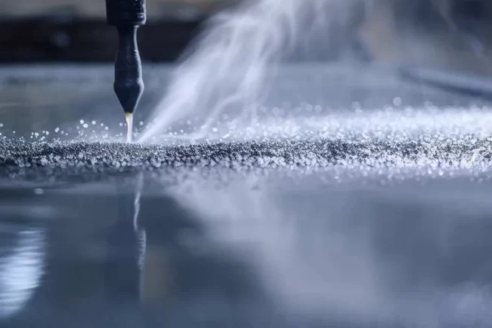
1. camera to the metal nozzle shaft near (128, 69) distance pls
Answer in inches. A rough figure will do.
Roughly 26in from the viewpoint.
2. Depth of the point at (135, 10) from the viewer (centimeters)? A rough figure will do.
It's 64cm away.
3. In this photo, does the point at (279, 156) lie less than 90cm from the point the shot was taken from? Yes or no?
Yes.
